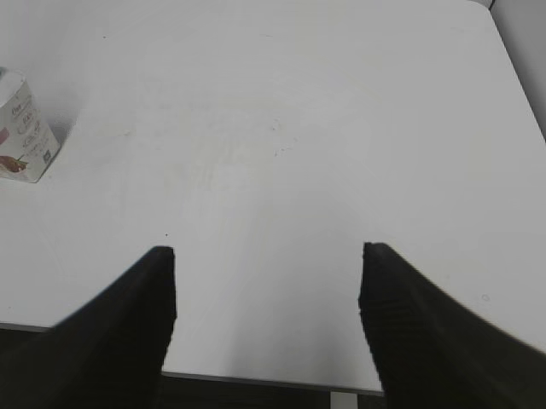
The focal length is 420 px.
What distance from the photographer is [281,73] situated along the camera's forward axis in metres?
0.543

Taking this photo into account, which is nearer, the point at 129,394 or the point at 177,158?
the point at 129,394

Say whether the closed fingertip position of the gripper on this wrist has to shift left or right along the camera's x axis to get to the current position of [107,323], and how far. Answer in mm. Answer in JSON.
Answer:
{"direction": "left", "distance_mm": 30}

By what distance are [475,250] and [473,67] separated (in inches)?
11.64

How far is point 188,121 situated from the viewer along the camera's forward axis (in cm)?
48.1

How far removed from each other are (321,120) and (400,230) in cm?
16.4

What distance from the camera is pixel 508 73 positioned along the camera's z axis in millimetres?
573

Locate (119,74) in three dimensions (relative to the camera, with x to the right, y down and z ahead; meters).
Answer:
(-0.192, -0.142, 0.521)

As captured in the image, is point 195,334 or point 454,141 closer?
point 195,334

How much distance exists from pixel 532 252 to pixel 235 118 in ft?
1.107

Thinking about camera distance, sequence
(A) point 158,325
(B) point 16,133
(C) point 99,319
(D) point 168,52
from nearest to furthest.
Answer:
(C) point 99,319 < (A) point 158,325 < (B) point 16,133 < (D) point 168,52

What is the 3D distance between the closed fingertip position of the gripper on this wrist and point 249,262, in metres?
0.262

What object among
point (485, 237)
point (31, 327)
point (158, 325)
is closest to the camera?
point (158, 325)

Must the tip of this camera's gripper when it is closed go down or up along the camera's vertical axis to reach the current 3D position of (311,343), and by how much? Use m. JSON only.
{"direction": "down", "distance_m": 0.100}

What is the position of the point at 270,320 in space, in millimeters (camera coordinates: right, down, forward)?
(-4, 110, 349)

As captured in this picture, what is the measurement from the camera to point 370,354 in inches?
13.35

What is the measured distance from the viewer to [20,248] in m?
0.373

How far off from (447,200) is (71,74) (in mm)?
460

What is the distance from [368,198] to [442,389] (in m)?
0.368

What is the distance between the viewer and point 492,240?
0.411 m

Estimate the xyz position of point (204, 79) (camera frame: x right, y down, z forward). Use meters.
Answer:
(-0.088, -0.138, 0.526)

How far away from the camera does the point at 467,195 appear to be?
443 millimetres

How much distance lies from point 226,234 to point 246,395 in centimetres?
13.7

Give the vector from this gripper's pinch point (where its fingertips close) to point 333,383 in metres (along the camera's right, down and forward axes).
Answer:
(0.047, 0.124, 0.203)

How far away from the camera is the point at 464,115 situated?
0.518 metres

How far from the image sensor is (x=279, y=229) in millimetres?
403
